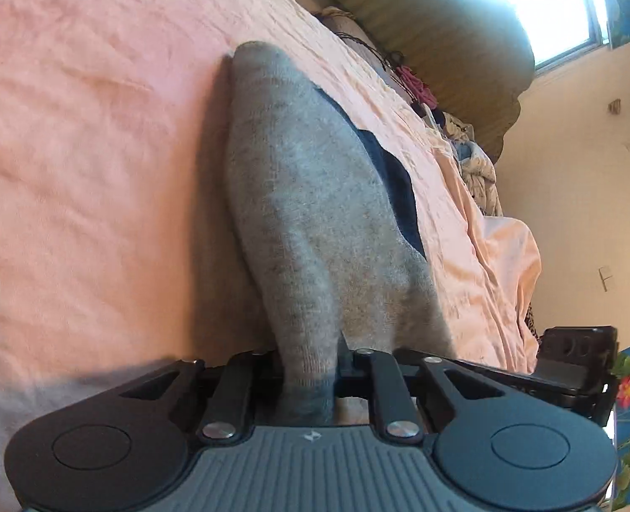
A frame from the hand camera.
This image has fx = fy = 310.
<question>How far off is point (333, 504) from whoever took this picture (centimeters)? Just the number.</question>
<answer>3.9</answer>
<question>Give me the depth of point (386, 106). Give it in centimeters. Just the number.</question>
<answer>52.9</answer>
<question>How far is point (191, 94) from me, looking through this camera (centimeters)? Just the number.</question>
<answer>16.7</answer>
<question>Give the depth of point (196, 42) relative to the camera. Give it in centimeters. Just the number.</question>
<answer>19.0</answer>
<question>Looking at this photo, what's the depth of point (161, 217) (centimeters)? Just the number.</question>
<answer>12.6</answer>
<question>In three-dimensional space, how far apart are point (386, 106) and point (164, 129) (centimeters)? Just the number.</question>
<answer>48.9</answer>
<question>Depth comparison between point (164, 129) and point (362, 122): which is farther?</question>
<answer>point (362, 122)</answer>
<question>Report the point-to-point distance between point (191, 94) and point (333, 504). Give it in centimeters. Just the number.</question>
<answer>20.7</answer>
